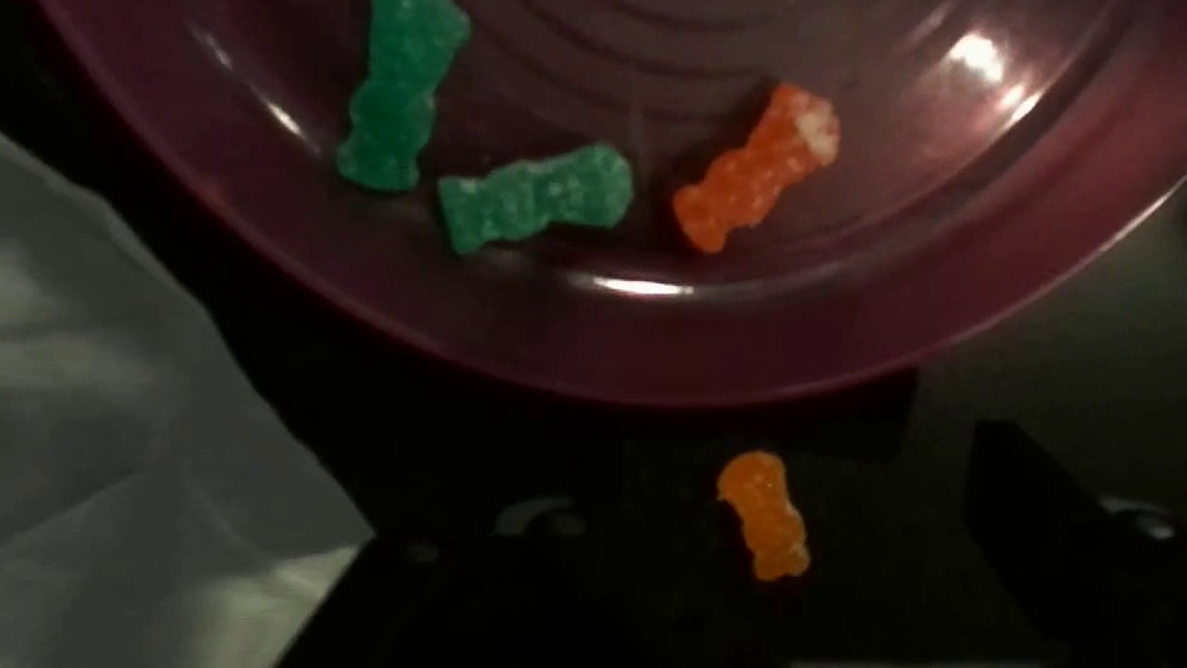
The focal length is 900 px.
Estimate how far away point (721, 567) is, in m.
0.186
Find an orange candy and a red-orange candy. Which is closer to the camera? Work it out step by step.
Orange candy: pixel (763, 518), depth ≈ 17.6 cm
Red-orange candy: pixel (758, 165), depth ≈ 14.3 cm
Depths: 14.3 < 17.6
Closer to the camera: red-orange candy
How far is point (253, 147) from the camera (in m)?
0.129
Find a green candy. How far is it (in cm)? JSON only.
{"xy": [403, 86], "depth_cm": 13.1}
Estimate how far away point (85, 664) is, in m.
0.165
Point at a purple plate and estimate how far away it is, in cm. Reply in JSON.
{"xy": [626, 350], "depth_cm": 14.6}
